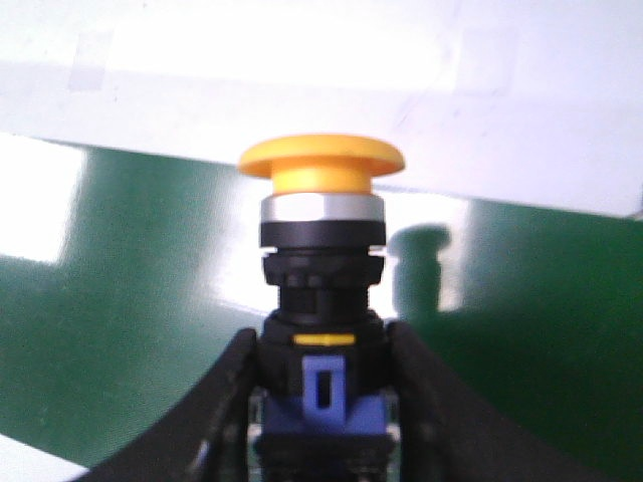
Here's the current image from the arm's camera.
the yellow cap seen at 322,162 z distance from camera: 4 in
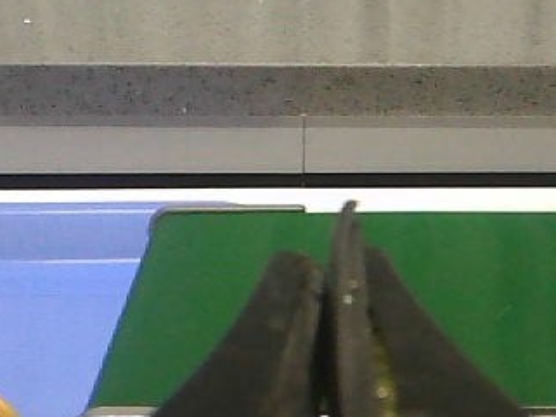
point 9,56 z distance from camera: 24 in
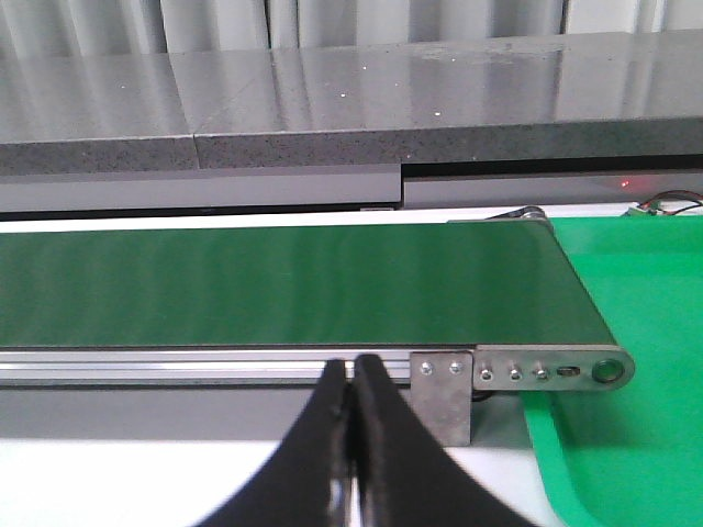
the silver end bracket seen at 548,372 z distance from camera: 11 in
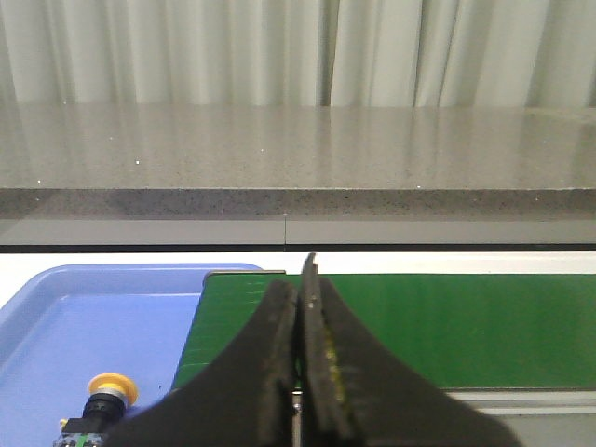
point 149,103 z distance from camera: 46 in
